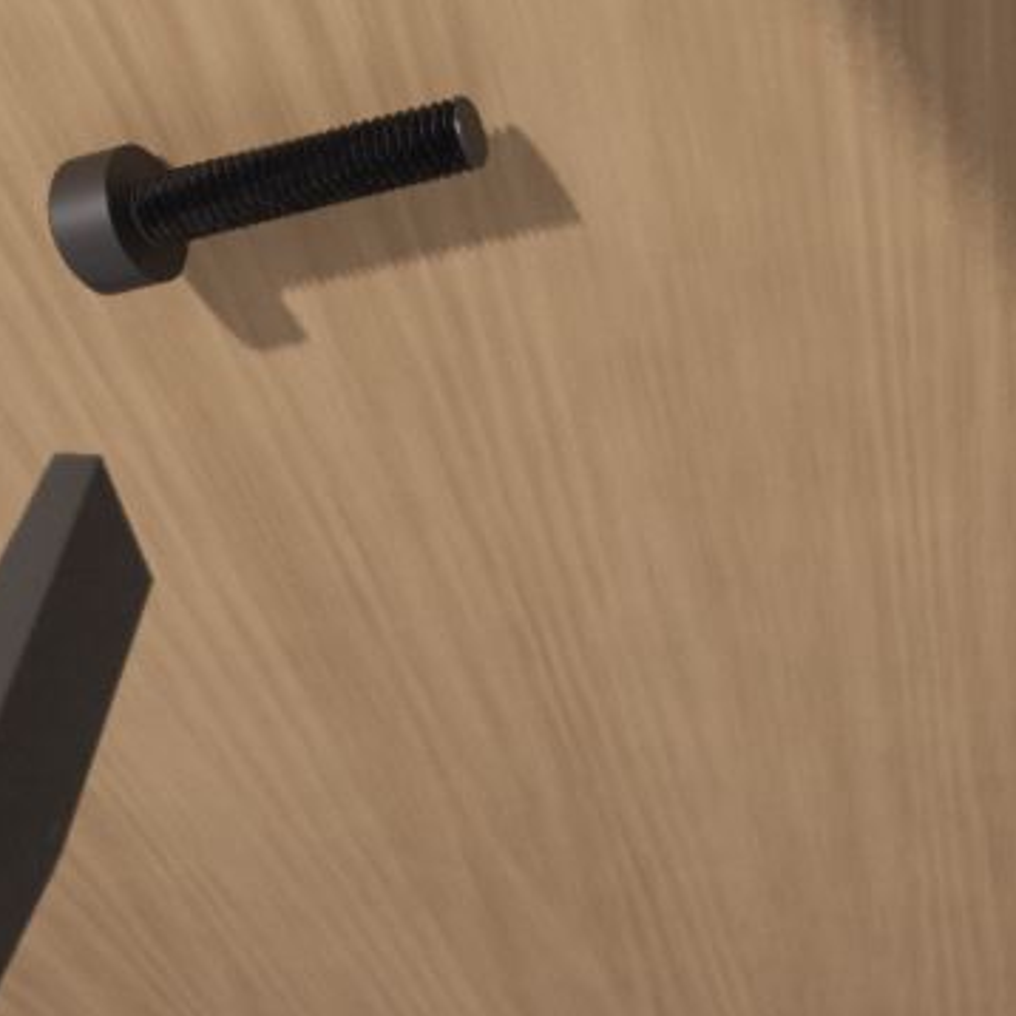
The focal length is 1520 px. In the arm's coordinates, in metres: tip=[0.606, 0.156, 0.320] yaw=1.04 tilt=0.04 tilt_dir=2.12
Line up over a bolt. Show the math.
Bolt: pixel (154, 208)
Going straight down, the gripper lands: above the picture
Offset right in the picture ~ -0.142 m
Offset up in the picture ~ -0.143 m
Picture right, in the arm's axes = (cos(yaw), sin(yaw)) = (cos(1.04), sin(1.04)) = (0.506, 0.862)
Picture up, in the arm's axes = (-sin(yaw), cos(yaw)) = (-0.862, 0.506)
Move = offset right * picture right + offset up * picture up = -0.142 * (0.506, 0.862) + (-0.143) * (-0.862, 0.506) = (0.051, -0.195) m
Goal = tip + move = (0.606, 0.156) + (0.051, -0.195) = (0.657, -0.039) m
Length of the move = sqrt(0.051**2 + (-0.195)**2) = 0.202 m
Lined up already (within 0.02 m)? 0.202 >= 0.02, so no
